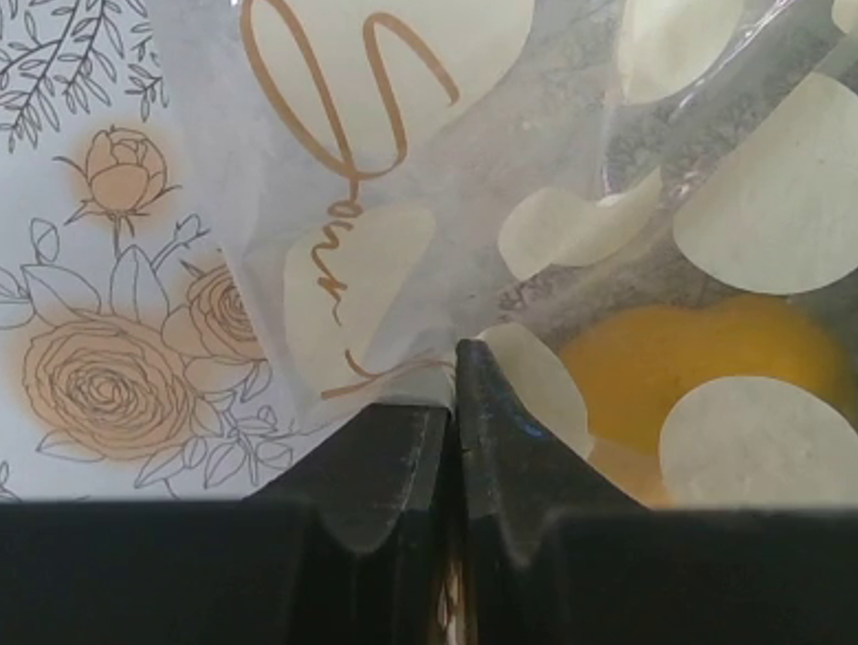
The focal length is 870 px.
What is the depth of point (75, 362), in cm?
19.6
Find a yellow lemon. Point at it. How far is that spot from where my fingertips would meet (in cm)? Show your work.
Where the fingertips would meet: at (454, 357), depth ~ 14.9 cm
Yellow lemon: at (647, 355), depth ~ 13.4 cm
Forward = object depth - fingertip depth = 13.4 - 14.9 = -1.5 cm
Right of the fingertips ~ 3.0 cm
Down from the fingertips ~ -0.2 cm
Total distance = sqrt(forward**2 + right**2 + down**2) = sqrt((-1.5)**2 + 3.0**2 + (-0.2)**2) = 3.4 cm
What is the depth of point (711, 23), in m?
0.148
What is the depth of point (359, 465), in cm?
8.8
